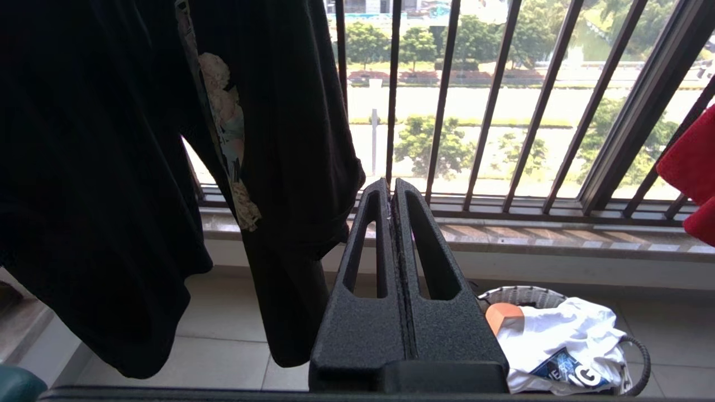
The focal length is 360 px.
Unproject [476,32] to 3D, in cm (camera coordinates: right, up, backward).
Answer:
(28.7, 41.5, -86.0)

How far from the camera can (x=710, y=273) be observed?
3.964 feet

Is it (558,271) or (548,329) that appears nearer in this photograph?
(548,329)

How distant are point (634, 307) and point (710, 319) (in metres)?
0.243

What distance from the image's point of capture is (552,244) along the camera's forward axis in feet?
3.860

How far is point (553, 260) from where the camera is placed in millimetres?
1227

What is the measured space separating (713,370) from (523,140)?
0.986 m

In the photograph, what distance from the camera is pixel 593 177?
1137 mm

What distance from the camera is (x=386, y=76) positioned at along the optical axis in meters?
0.948

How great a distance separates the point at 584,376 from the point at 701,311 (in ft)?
3.170

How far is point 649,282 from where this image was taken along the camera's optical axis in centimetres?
126.7

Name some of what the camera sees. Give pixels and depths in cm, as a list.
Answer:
- round white-rimmed basket [519,295]: 92.7 cm

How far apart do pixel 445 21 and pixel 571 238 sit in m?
0.816

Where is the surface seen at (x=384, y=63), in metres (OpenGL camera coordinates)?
(0.070, 0.367, -0.928)

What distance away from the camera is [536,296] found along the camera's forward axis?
93.2 centimetres

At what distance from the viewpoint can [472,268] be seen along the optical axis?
1.289 m

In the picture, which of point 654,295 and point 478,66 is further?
point 654,295
